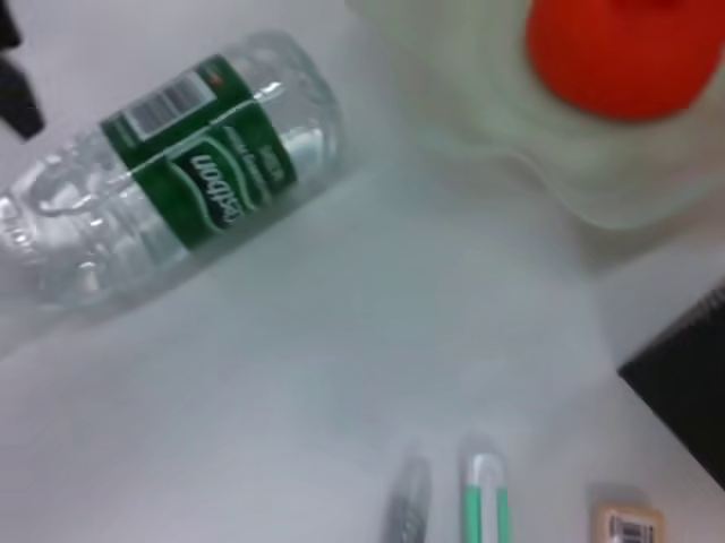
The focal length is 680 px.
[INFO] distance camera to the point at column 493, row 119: 31.2 centimetres.
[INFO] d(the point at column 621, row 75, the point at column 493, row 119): 5.7 centimetres.
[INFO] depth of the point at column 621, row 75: 28.1 centimetres.
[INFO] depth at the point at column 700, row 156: 30.3 centimetres.
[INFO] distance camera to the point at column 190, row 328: 28.6 centimetres.
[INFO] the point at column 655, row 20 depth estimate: 26.8 centimetres.
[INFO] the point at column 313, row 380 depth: 27.7 centimetres.
